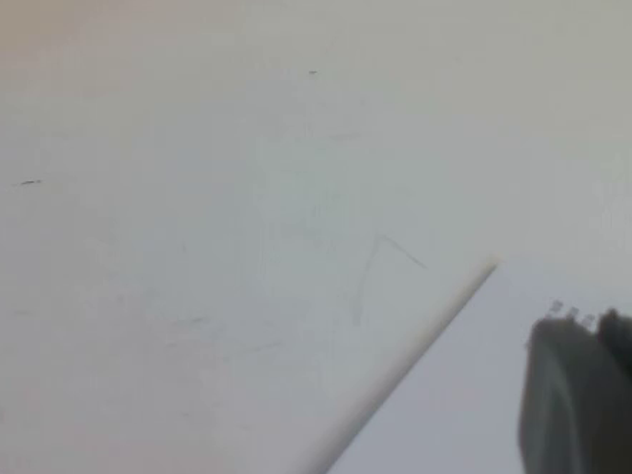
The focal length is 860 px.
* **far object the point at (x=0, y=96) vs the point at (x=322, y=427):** point at (x=0, y=96)
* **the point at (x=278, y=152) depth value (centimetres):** 36.6
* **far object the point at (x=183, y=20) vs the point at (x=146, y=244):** point at (x=183, y=20)
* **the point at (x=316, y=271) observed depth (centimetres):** 31.3
